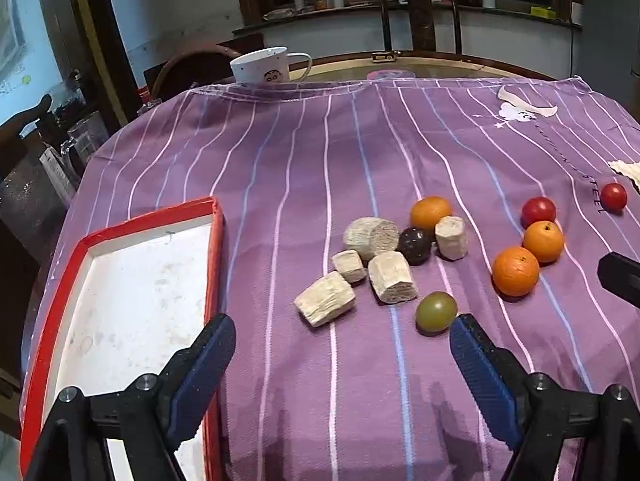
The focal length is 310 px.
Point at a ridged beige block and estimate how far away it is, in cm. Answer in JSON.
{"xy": [390, 274], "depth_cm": 20.3}
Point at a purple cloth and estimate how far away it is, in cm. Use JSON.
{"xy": [359, 438], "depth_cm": 14.8}
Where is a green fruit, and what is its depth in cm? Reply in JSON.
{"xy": [435, 313], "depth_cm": 18.2}
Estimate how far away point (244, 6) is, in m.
1.222
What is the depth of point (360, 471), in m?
0.134
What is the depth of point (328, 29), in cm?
132.5
